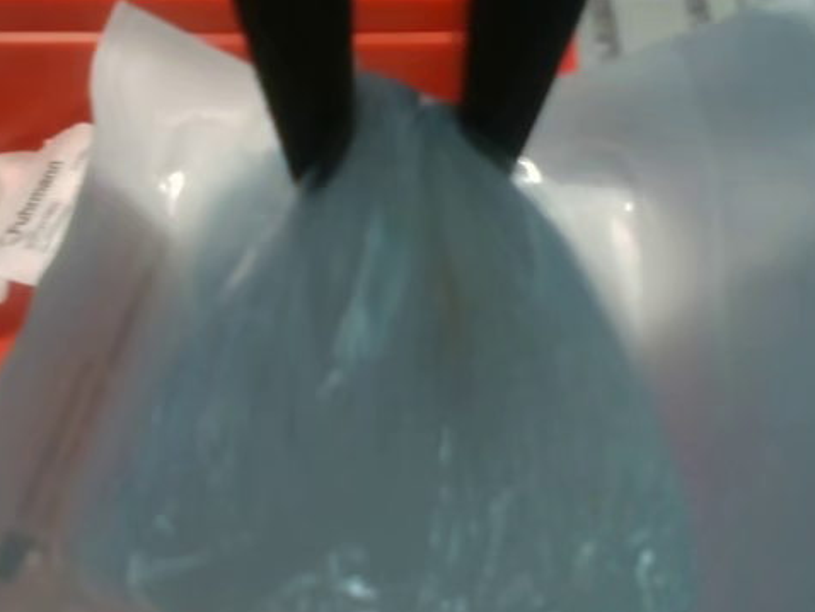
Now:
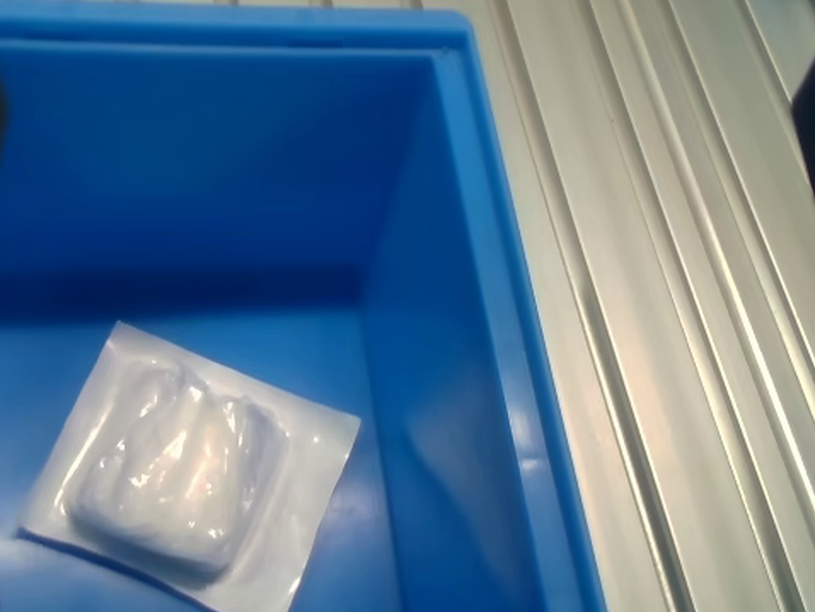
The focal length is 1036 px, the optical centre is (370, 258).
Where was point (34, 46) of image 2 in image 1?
out of view
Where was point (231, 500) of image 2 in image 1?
out of view
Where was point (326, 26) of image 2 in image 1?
out of view
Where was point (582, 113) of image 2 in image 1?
out of view
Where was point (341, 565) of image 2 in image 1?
out of view
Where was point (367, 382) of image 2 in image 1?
out of view
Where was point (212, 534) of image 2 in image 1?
out of view
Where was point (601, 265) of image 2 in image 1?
out of view
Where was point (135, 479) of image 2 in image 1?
out of view
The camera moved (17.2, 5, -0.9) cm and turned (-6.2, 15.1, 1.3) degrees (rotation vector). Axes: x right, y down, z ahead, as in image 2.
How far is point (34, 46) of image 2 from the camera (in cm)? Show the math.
Match in image 1: out of view, so can't triangulate
Estimated depth ≈ 25.3 cm
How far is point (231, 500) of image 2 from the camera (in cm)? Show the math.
Match in image 1: out of view, so can't triangulate
Estimated depth ≈ 30.0 cm
